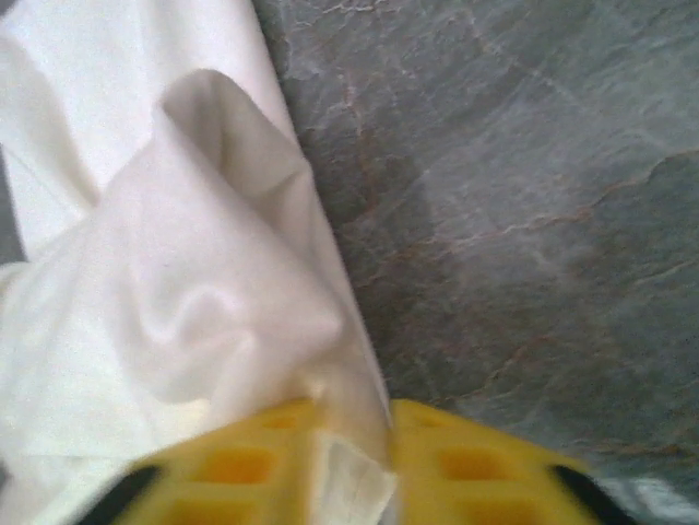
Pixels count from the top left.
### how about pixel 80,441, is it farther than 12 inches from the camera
Nope.

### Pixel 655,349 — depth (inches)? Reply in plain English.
In camera coordinates, pixel 655,349 has a depth of 3.5 inches.

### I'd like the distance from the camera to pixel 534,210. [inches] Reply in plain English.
Pixel 534,210 sits 3.9 inches from the camera.

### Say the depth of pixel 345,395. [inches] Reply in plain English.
From where the picture was taken, pixel 345,395 is about 3.6 inches away.

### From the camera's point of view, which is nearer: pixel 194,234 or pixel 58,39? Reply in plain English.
Between pixel 194,234 and pixel 58,39, the one that comes first in depth is pixel 194,234.

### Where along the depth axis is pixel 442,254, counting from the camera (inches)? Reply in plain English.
Pixel 442,254 sits 4.4 inches from the camera.

